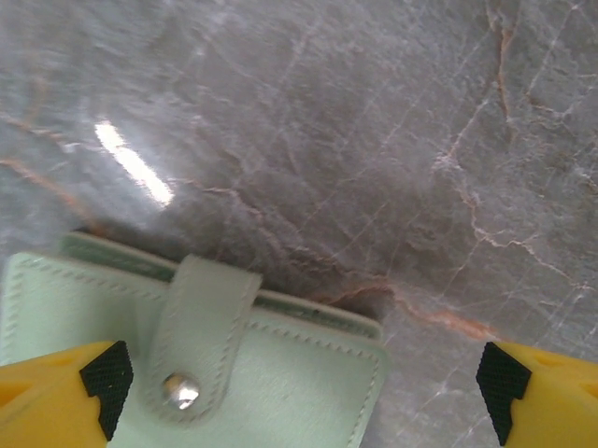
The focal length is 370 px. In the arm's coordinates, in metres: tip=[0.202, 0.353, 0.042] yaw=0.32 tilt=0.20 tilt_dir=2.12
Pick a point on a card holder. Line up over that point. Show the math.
Card holder: pixel (290, 373)
Where the gripper would land: (305, 338)
Offset right in the image ≈ -0.004 m
Offset up in the image ≈ -0.011 m
Image right, in the arm's axes = (cos(yaw), sin(yaw)) = (cos(0.32), sin(0.32)) = (0.949, 0.315)
Image up, in the arm's axes = (-sin(yaw), cos(yaw)) = (-0.315, 0.949)
Move = offset right × image right + offset up × image up = -0.004 × (0.949, 0.315) + (-0.011) × (-0.315, 0.949) = (0.000, -0.012) m
Goal = tip + move = (0.202, 0.353) + (0.000, -0.012) = (0.202, 0.341) m
Distance to move = √(0.000² + (-0.012)²) = 0.012 m
Lined up before moving (within 0.02 m)? 0.012 < 0.02, so yes
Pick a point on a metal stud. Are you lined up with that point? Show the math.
Metal stud: pixel (181, 390)
Where the gripper would land: (305, 338)
Offset right in the image ≈ -0.034 m
Offset up in the image ≈ -0.015 m
Image right, in the arm's axes = (cos(yaw), sin(yaw)) = (cos(0.32), sin(0.32)) = (0.949, 0.315)
Image up, in the arm's axes = (-sin(yaw), cos(yaw)) = (-0.315, 0.949)
Move = offset right × image right + offset up × image up = -0.034 × (0.949, 0.315) + (-0.015) × (-0.315, 0.949) = (-0.028, -0.025) m
Goal = tip + move = (0.202, 0.353) + (-0.028, -0.025) = (0.174, 0.328) m
Distance to move = √((-0.028)² + (-0.025)²) = 0.038 m
Lined up (within 0.02 m)? 0.038 ≥ 0.02, so no
